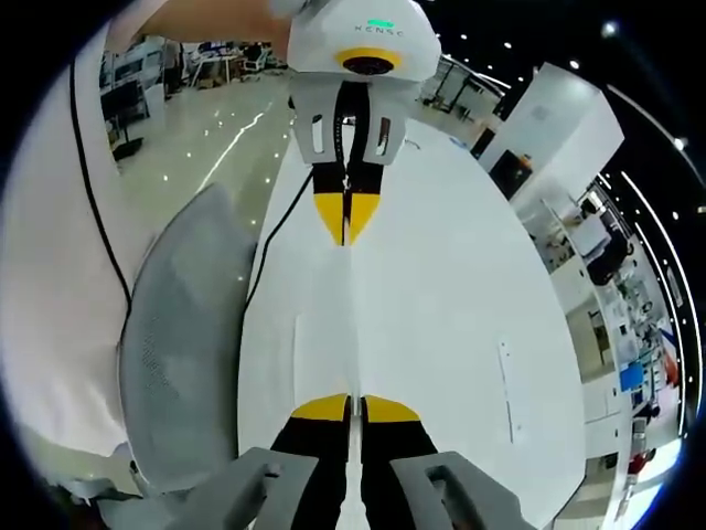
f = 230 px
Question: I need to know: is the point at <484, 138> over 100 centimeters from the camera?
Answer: yes

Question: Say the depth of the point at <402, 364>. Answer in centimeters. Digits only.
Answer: 40.1

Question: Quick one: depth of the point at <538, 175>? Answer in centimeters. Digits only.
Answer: 171.5

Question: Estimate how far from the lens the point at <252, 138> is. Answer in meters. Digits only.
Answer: 2.399

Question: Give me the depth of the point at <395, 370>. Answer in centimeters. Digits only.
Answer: 39.1

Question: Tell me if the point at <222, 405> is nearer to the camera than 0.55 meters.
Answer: yes

